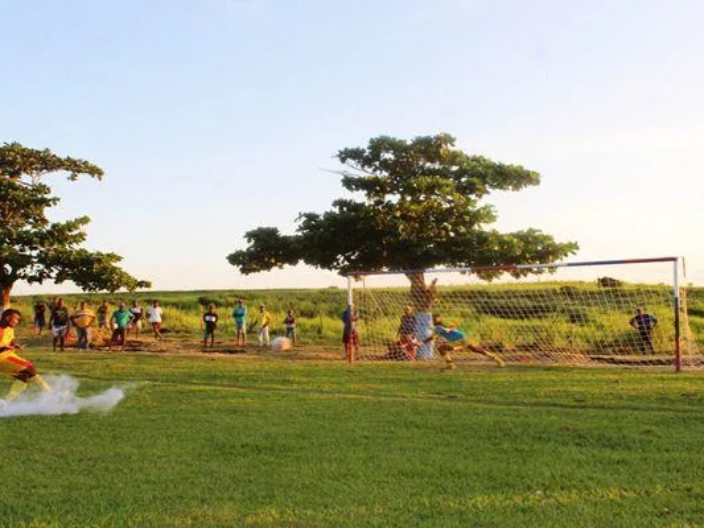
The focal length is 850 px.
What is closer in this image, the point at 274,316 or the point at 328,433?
the point at 328,433

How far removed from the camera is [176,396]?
12.8 metres

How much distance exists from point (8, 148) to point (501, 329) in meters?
18.1

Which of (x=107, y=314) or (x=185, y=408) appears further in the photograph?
(x=107, y=314)

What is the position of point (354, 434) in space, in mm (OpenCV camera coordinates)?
(29, 1826, 9094)

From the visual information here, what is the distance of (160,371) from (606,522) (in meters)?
12.8

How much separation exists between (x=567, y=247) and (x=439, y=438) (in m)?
15.2

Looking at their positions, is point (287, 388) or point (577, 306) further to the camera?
point (577, 306)

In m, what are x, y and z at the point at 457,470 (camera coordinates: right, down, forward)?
(0.91, 1.78, 7.33)

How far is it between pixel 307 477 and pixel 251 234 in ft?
58.4

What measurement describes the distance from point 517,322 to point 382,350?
446 centimetres

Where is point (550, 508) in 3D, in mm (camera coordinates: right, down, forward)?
(1406, 1739, 6037)

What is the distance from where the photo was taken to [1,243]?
1131 inches

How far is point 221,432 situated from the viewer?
9448 millimetres

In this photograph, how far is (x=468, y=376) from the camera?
1552 cm

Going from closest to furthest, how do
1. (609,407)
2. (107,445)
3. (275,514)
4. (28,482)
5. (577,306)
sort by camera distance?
1. (275,514)
2. (28,482)
3. (107,445)
4. (609,407)
5. (577,306)

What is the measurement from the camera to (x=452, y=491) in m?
6.60

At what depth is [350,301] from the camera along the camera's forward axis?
2113cm

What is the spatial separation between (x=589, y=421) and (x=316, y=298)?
53.0 m

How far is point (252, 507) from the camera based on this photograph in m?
6.21

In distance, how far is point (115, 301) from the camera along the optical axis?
53668 millimetres

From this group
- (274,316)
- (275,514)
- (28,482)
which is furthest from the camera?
(274,316)

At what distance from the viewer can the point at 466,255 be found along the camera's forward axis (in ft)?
76.0
